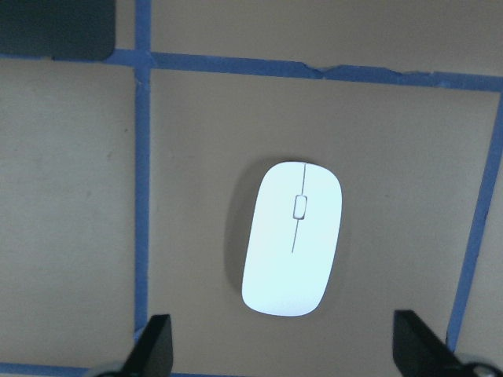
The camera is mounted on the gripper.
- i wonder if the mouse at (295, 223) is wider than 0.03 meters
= yes
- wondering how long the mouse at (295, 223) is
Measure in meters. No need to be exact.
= 0.11
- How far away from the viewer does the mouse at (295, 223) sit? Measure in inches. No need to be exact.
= 9
